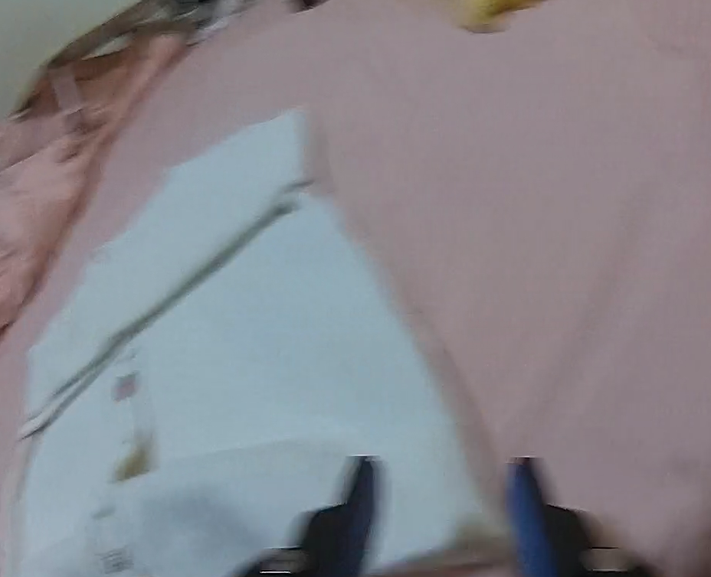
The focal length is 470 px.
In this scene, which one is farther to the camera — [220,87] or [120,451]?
[220,87]

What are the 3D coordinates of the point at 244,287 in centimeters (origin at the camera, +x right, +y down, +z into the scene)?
(-8.9, -0.2, 36.9)

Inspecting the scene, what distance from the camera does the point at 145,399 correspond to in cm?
36.5

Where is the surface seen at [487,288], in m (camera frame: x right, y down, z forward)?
(0.075, -0.001, 0.264)

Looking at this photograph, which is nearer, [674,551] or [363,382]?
[674,551]

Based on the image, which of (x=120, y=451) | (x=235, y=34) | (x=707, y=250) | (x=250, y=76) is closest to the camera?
(x=707, y=250)

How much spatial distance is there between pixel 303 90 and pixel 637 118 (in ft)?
1.356

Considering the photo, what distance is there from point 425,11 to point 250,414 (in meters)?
0.559

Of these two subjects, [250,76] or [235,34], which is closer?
[250,76]

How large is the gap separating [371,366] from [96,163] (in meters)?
1.016

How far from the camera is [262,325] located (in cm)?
33.0

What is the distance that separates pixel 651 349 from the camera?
19.3 cm

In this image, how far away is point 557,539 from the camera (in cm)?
7.5

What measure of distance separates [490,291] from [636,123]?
0.171m

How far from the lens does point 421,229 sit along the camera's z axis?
318mm

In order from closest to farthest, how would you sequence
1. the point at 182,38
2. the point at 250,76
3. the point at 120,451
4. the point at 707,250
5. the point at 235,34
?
1. the point at 707,250
2. the point at 120,451
3. the point at 250,76
4. the point at 235,34
5. the point at 182,38

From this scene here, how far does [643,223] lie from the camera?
0.234 meters

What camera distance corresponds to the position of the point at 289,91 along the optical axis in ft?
1.932

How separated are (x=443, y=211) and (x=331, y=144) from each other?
0.178m

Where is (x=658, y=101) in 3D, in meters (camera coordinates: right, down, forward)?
(0.215, -0.150, 0.280)

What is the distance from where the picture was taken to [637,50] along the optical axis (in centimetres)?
32.2

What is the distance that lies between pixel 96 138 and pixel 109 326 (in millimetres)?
808

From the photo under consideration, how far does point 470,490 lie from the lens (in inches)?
7.56
